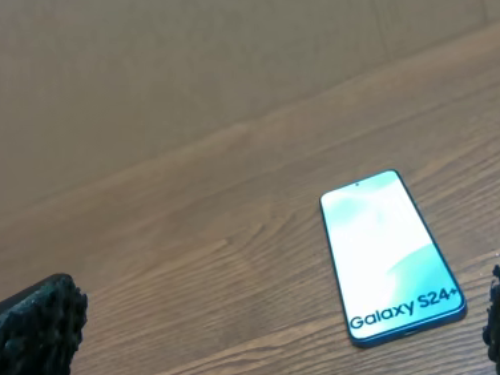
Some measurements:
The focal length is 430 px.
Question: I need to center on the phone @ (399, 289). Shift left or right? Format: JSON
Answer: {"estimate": "right"}

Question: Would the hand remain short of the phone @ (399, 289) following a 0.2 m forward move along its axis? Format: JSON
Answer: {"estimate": false}

